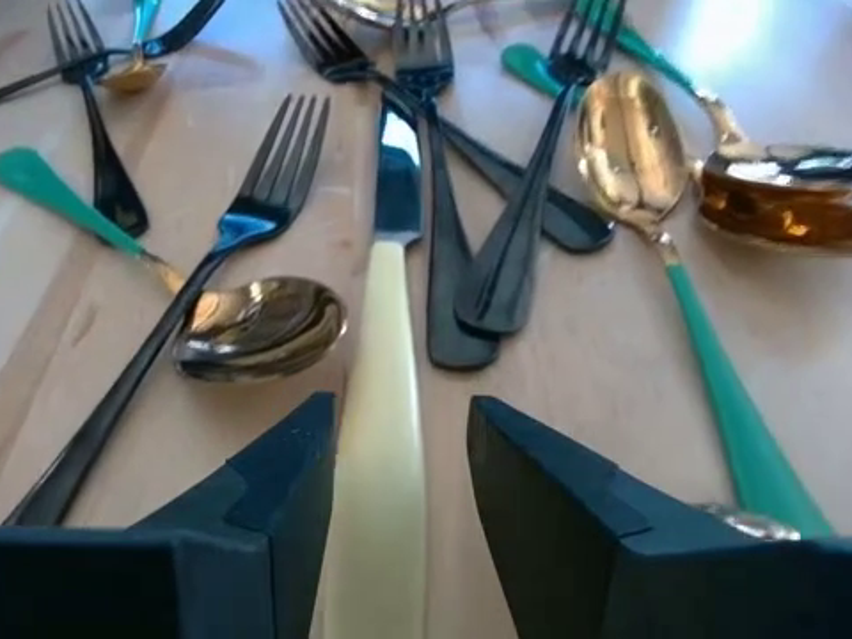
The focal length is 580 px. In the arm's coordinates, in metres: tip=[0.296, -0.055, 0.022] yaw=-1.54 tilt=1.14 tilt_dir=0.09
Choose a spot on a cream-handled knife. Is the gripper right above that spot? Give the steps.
Cream-handled knife: pixel (382, 384)
Going straight down, the gripper lands at: (410, 485)
Gap right in the picture ~ -0.005 m
Gap up in the picture ~ 0.027 m
Picture right, in the arm's axes = (cos(yaw), sin(yaw)) = (cos(-1.54), sin(-1.54)) = (0.031, -1.000)
Picture up, in the arm's axes = (-sin(yaw), cos(yaw)) = (1.000, 0.031)
Move = gap right * picture right + gap up * picture up = -0.005 * (0.031, -1.000) + 0.027 * (1.000, 0.031) = (0.027, 0.006) m
Target = tip + move = (0.296, -0.055) + (0.027, 0.006) = (0.323, -0.049) m
Length of the move = sqrt(0.027**2 + 0.006**2) = 0.028 m
Lined up (within 0.02 m)? 0.028 >= 0.02, so no
